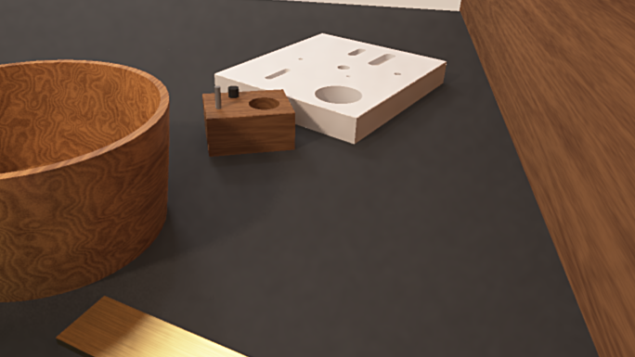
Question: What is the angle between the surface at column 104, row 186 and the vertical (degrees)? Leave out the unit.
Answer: 6

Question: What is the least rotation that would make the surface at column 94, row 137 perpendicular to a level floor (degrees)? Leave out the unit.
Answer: 8

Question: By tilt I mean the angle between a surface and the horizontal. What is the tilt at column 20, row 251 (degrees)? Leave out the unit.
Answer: 83

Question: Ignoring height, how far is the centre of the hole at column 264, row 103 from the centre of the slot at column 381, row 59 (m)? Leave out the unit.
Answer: 0.18

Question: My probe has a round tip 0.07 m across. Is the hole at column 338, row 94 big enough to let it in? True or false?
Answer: false

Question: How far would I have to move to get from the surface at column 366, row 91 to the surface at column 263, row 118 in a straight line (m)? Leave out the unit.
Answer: 0.11

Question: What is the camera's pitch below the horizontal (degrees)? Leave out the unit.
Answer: 31

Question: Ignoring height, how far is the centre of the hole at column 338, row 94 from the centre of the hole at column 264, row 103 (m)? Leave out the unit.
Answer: 0.07

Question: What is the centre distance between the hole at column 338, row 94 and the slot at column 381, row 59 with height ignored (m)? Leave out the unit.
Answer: 0.11

